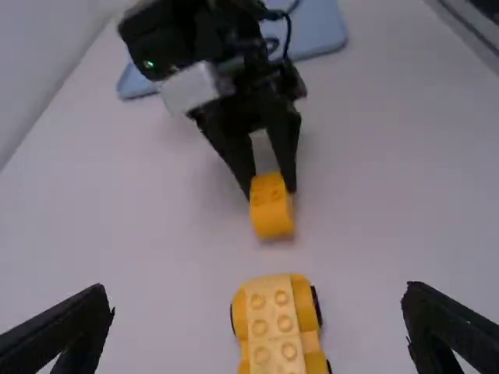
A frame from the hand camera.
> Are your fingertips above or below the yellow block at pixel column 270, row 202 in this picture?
below
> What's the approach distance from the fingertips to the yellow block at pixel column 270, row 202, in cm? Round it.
roughly 15 cm
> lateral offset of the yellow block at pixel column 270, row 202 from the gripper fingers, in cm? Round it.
1 cm right
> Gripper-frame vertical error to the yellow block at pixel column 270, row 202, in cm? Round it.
5 cm down
